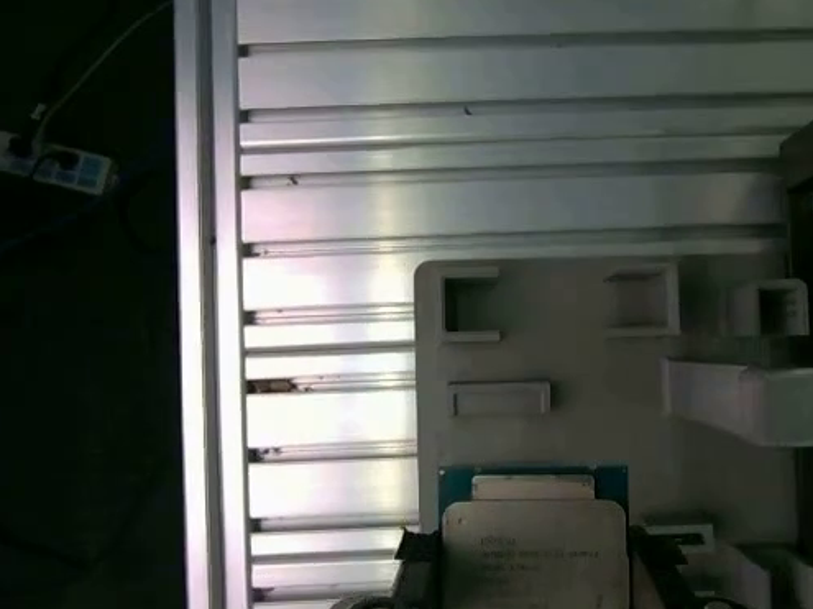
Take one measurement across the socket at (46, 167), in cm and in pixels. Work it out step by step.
Real span: about 7.1 cm
Opposite edges: (42, 183), (52, 145)
Span in the image = sqrt((52 - 42)^2 + (183 - 145)^2) = 39 px
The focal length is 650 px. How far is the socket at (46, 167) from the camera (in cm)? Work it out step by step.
Depth = focal length * real span / span in the image = 650 * 7.1 / 39 = 118.3 cm
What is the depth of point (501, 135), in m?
0.386
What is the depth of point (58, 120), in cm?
117.9
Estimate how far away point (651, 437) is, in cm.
37.2
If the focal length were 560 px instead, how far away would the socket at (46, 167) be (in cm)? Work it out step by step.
Depth = focal length * real span / span in the image = 560 * 7.1 / 39 = 101.9 cm
